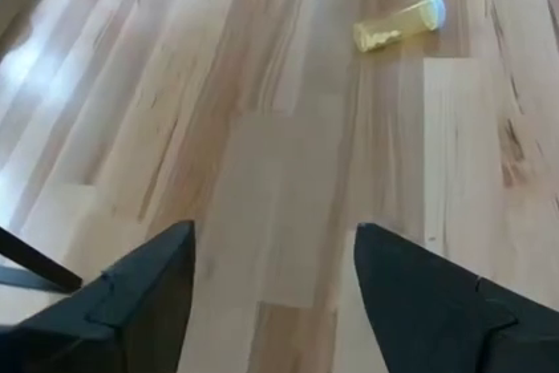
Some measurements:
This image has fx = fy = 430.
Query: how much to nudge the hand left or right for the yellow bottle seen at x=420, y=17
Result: 11.8 centimetres right
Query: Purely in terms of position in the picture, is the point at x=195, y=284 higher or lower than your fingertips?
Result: lower
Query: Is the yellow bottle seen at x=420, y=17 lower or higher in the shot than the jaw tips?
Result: higher
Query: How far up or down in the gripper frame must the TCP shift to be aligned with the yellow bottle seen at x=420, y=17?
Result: 5.2 centimetres up
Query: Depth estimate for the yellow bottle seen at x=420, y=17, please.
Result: 31.3 centimetres
